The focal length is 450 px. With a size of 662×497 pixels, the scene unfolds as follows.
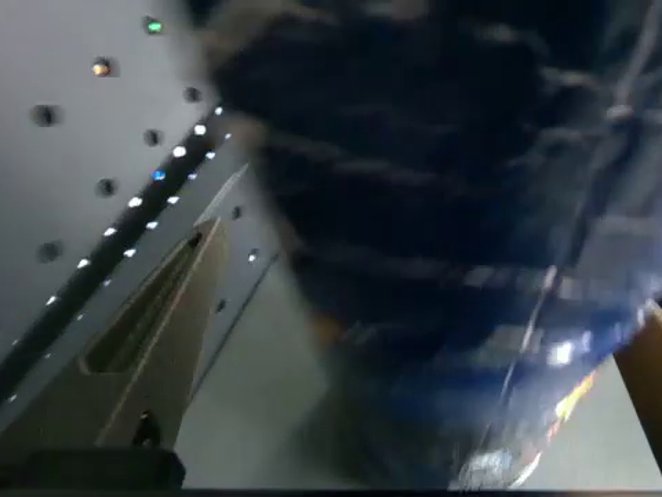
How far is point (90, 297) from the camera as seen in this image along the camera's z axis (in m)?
0.129

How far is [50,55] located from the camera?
10.9cm

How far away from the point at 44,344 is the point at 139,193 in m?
0.048

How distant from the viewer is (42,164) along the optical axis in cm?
11.1

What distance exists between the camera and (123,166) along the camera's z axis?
0.133 metres

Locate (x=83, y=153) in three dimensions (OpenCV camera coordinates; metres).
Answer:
(-0.062, -0.024, 0.120)

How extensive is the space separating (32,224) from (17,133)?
0.021 metres

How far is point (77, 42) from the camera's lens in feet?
0.376

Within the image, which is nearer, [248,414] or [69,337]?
[69,337]

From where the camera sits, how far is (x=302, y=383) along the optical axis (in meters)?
0.168

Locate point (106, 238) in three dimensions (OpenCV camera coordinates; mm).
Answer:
(-62, -3, 131)

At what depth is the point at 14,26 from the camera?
0.102m

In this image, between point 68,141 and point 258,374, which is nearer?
point 68,141

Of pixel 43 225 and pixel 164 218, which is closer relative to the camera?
pixel 43 225

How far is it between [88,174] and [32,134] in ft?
0.055

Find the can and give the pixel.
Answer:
[480, 235]

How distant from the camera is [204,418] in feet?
0.533
